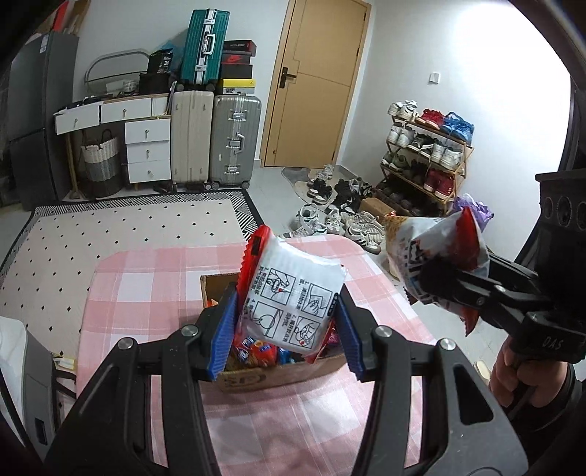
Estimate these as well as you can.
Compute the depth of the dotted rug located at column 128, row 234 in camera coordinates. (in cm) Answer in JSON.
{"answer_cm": 139}
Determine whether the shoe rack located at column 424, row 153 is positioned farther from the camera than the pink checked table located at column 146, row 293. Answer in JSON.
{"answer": true}
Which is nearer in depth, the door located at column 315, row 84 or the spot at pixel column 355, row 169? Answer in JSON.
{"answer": "door located at column 315, row 84"}
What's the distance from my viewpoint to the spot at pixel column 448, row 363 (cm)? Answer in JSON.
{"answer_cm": 6}
